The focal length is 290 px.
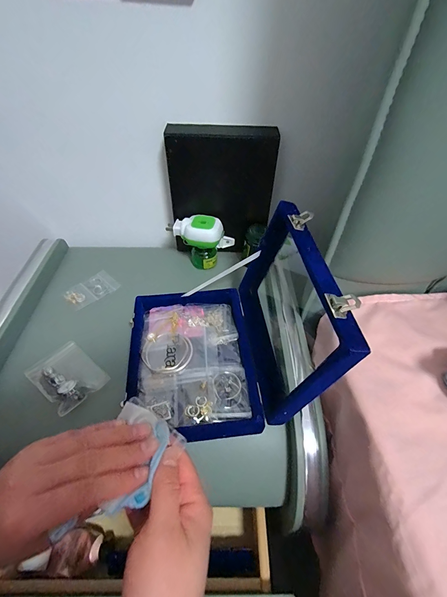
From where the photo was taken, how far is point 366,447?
26.1cm

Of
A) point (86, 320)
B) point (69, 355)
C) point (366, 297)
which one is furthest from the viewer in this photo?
point (86, 320)

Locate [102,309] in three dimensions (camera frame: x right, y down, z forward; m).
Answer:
(-0.192, 0.017, 0.462)

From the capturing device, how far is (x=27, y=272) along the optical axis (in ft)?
1.532

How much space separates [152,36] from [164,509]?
1.648ft

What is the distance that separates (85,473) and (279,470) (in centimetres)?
25.7

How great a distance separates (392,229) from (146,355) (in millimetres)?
329

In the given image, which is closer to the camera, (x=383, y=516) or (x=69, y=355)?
(x=383, y=516)

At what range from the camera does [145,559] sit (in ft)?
0.594

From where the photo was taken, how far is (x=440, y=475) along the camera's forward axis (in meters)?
0.233

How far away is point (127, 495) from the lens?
0.216 metres

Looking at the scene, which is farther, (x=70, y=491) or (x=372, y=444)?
(x=372, y=444)

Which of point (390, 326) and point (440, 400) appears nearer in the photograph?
point (440, 400)

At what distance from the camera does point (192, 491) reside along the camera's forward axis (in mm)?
221

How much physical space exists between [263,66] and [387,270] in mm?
319

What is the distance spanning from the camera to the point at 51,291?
481 millimetres

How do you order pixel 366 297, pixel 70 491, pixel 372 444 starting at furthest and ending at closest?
1. pixel 366 297
2. pixel 372 444
3. pixel 70 491

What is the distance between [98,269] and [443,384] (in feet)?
1.660

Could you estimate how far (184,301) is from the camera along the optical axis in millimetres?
438

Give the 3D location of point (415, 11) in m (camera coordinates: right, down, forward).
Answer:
(0.121, -0.180, 0.183)

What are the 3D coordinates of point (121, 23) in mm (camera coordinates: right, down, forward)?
(-124, -335, 355)

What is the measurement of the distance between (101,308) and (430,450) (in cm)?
44.0

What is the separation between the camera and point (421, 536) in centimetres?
20.9
